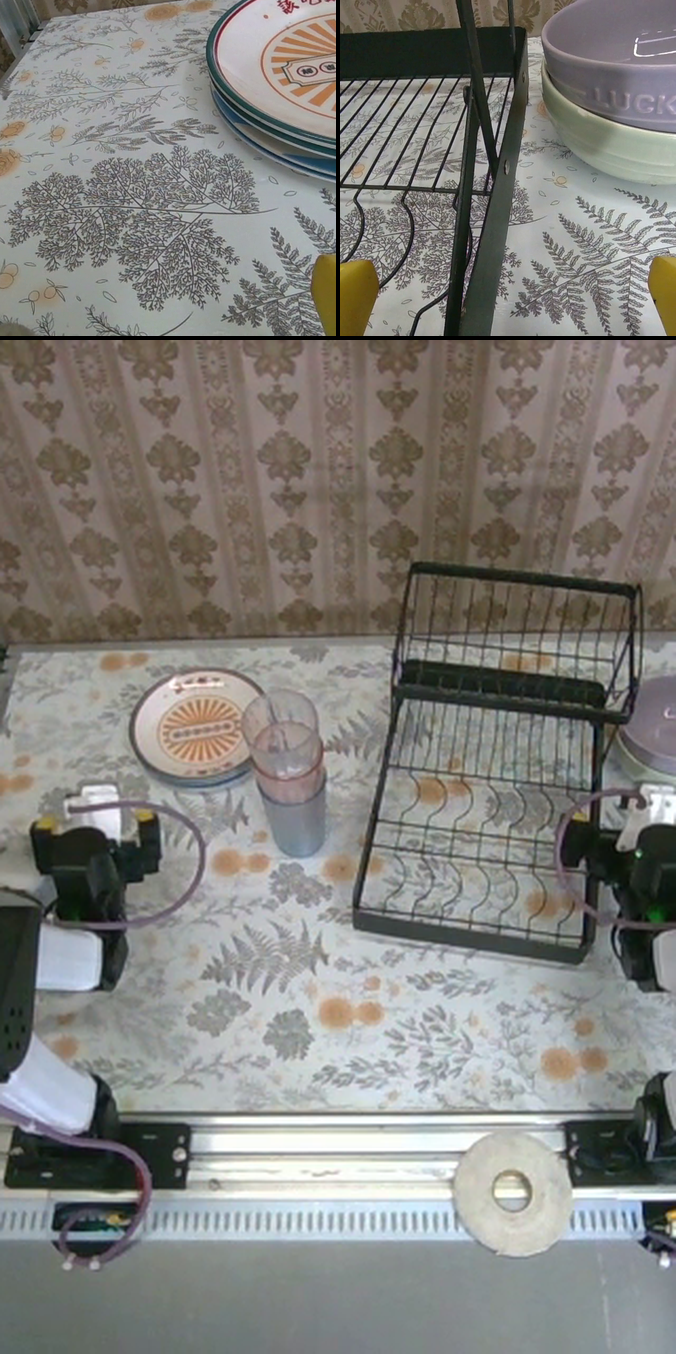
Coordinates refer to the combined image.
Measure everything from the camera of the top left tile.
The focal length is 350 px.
Prompt: Fingertips: closer than 43 cm to the plates at 325,51? Reply YES or NO.
Response: YES.

